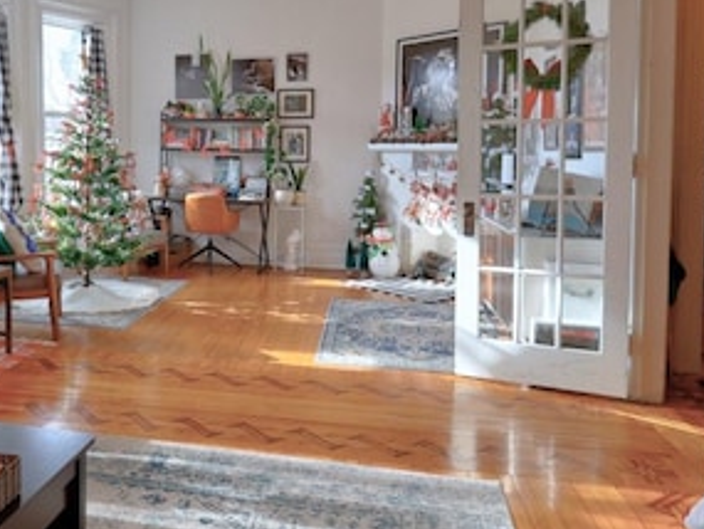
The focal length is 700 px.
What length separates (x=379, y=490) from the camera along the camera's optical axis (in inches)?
101

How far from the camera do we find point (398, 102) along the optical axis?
654 cm

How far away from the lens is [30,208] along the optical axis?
18.0ft

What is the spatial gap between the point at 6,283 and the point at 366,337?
7.22 feet

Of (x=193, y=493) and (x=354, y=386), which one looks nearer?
(x=193, y=493)

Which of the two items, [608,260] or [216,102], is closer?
[608,260]

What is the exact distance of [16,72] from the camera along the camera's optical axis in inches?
211

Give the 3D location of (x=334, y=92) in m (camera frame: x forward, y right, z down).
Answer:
(6.72, -0.19, -1.67)

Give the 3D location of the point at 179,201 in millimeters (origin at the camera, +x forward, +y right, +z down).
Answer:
(6764, -1736, -632)

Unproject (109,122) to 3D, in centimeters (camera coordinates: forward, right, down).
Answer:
(590, -217, -128)

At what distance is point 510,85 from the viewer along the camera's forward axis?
3592mm

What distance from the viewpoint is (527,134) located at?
11.8 ft

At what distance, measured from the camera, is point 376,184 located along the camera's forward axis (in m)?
6.72

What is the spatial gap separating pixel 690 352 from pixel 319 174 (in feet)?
11.9

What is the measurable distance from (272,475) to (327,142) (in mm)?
4624

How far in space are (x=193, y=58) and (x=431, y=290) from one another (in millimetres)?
3195

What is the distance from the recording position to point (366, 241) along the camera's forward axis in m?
6.65

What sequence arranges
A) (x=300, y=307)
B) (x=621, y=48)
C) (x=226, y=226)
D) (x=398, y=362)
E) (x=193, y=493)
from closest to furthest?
(x=193, y=493) < (x=621, y=48) < (x=398, y=362) < (x=300, y=307) < (x=226, y=226)

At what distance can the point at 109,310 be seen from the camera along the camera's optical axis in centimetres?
484

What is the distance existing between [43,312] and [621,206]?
142 inches

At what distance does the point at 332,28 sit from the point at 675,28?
3717mm

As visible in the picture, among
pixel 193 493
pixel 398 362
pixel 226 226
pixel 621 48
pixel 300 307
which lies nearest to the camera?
pixel 193 493
